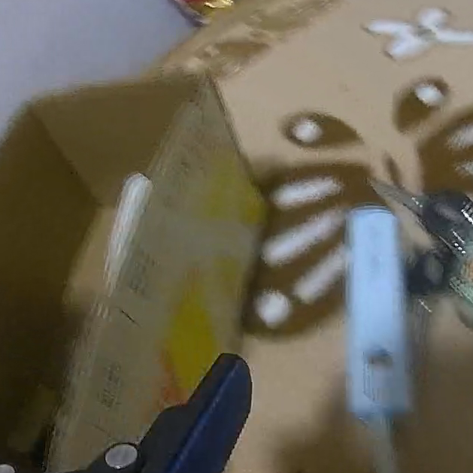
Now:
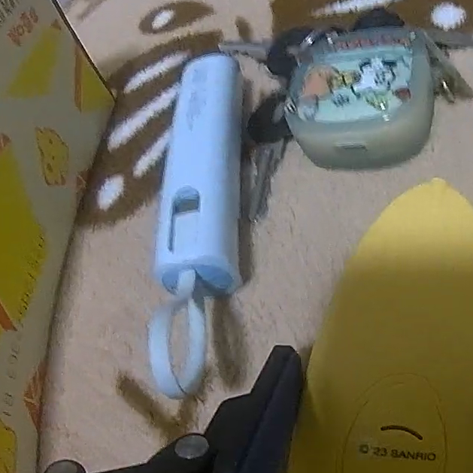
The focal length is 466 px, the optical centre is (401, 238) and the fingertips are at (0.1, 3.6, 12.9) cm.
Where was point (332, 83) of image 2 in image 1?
out of view
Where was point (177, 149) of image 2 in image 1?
[360, 303]
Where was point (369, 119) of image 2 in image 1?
out of view
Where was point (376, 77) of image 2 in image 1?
out of view
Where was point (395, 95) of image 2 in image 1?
out of view
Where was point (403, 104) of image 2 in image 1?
out of view
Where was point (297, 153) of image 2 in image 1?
[450, 312]
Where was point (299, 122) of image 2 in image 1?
[467, 303]
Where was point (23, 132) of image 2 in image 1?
[208, 258]
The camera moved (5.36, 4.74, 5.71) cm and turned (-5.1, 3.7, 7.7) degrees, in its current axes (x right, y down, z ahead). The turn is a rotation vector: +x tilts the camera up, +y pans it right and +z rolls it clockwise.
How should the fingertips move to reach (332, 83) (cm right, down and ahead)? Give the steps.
Match in image 1: out of view, so can't triangulate
Depth ≈ 15.7 cm
Right of the camera ≈ -2.5 cm
Down from the camera ≈ -5.5 cm
From the fingertips = (right, down, depth) − fingertips = (-2.5, -5.5, 15.7) − (0.1, 3.6, 12.9) = (-2.6, -9.1, 2.8) cm
Between the fingers? no
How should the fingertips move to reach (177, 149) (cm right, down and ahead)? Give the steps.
Match in image 1: (360, 303)
Lens distortion: too large to triangulate
Depth ≈ 15.4 cm
Right of the camera ≈ -8.2 cm
Down from the camera ≈ -3.2 cm
From the fingertips = (right, down, depth) − fingertips = (-8.2, -3.2, 15.4) − (0.1, 3.6, 12.9) = (-8.3, -6.8, 2.5) cm
Between the fingers? no
